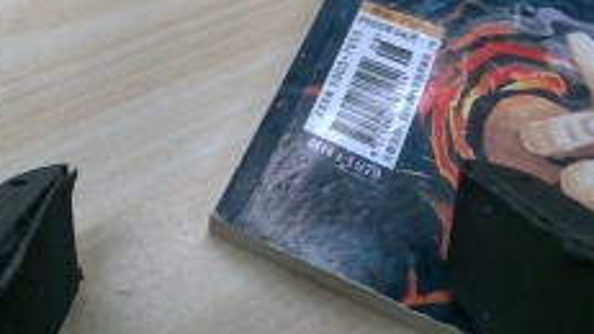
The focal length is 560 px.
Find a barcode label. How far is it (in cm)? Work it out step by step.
Position in the image: (361, 119)
Edges: (333, 66), (417, 100)
Apparent size = sqrt((417 - 333)^2 + (100 - 66)^2) = 91 px
Real size: about 1.7 cm
Distance = focal length * real size / apparent size = 560 * 1.7 / 91 = 10.5 cm
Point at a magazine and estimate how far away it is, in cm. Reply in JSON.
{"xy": [533, 39], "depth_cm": 11.5}
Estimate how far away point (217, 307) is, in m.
0.108
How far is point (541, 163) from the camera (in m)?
0.100
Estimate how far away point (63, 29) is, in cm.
13.4
